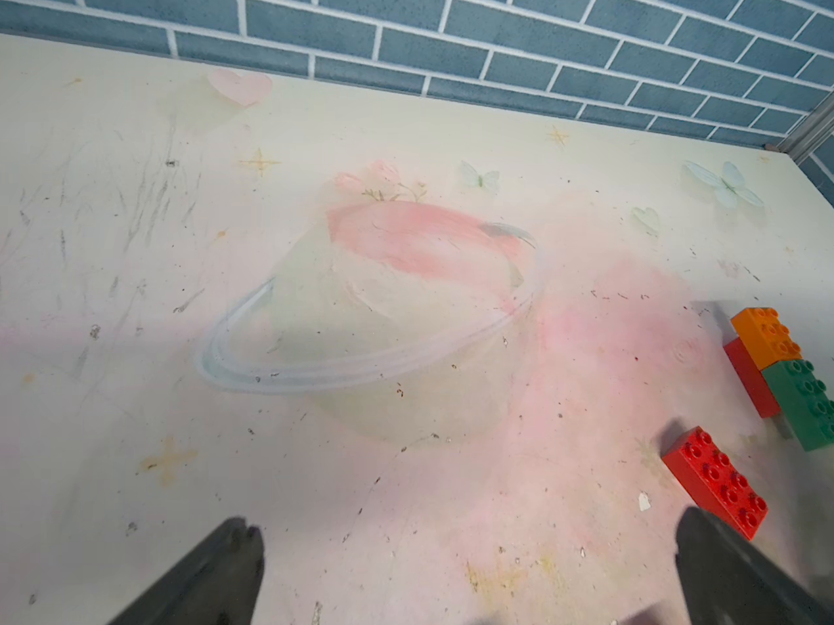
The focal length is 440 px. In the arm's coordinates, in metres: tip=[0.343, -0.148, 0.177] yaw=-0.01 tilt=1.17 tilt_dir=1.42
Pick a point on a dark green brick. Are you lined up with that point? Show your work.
Dark green brick: at (806, 404)
Going straight down, the gripper lands at: (357, 596)
Error right in the image ≈ 0.317 m
Error up in the image ≈ 0.118 m
Image right, in the arm's axes = (cos(yaw), sin(yaw)) = (cos(-0.01), sin(-0.01)) = (1.000, -0.010)
Image up, in the arm's axes = (-sin(yaw), cos(yaw)) = (0.010, 1.000)
Move = error right × image right + error up × image up = 0.317 × (1.000, -0.010) + 0.118 × (0.010, 1.000) = (0.318, 0.115) m
New position = tip + move = (0.343, -0.148) + (0.318, 0.115) = (0.661, -0.033) m
Length of the move = √(0.318² + 0.115²) = 0.338 m
Lined up (within 0.02 m)? 0.338 ≥ 0.02, so no
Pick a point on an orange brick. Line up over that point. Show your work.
Orange brick: at (766, 333)
Going straight down, the gripper lands at: (357, 596)
Error right in the image ≈ 0.304 m
Error up in the image ≈ 0.173 m
Image right, in the arm's axes = (cos(yaw), sin(yaw)) = (cos(-0.01), sin(-0.01)) = (1.000, -0.010)
Image up, in the arm's axes = (-sin(yaw), cos(yaw)) = (0.010, 1.000)
Move = error right × image right + error up × image up = 0.304 × (1.000, -0.010) + 0.173 × (0.010, 1.000) = (0.306, 0.170) m
New position = tip + move = (0.343, -0.148) + (0.306, 0.170) = (0.649, 0.022) m
Length of the move = √(0.306² + 0.170²) = 0.350 m
Lined up before moving (within 0.02 m)? 0.350 ≥ 0.02, so no
